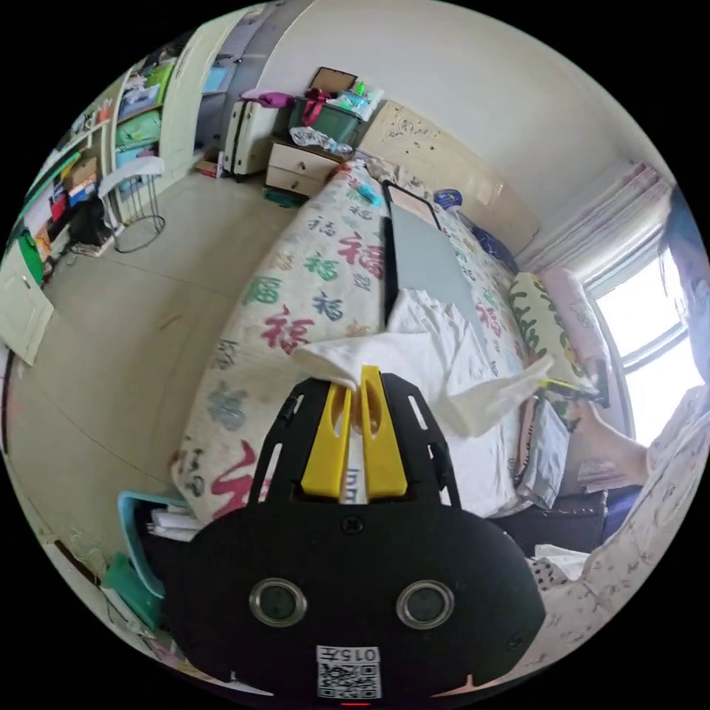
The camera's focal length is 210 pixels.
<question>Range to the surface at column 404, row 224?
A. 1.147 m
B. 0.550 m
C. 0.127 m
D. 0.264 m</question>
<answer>A. 1.147 m</answer>
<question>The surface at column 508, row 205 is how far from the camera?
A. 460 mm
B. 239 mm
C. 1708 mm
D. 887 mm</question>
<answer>C. 1708 mm</answer>
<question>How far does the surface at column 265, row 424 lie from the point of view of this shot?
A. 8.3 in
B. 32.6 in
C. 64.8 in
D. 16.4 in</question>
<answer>D. 16.4 in</answer>
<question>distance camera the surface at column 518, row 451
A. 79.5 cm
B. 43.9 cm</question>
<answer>A. 79.5 cm</answer>
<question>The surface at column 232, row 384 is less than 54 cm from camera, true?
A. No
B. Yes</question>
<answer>B. Yes</answer>
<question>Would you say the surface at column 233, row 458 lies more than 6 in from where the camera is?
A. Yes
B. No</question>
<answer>A. Yes</answer>
